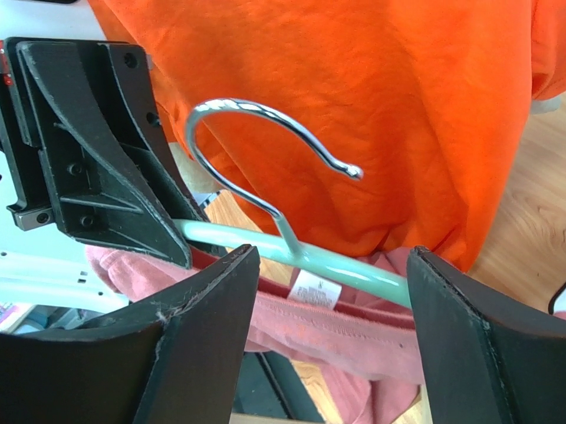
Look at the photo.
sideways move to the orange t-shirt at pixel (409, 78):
2.2 in right.
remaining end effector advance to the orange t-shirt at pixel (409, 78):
6.1 in.
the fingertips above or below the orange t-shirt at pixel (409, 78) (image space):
Below.
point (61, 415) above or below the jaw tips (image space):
Below.
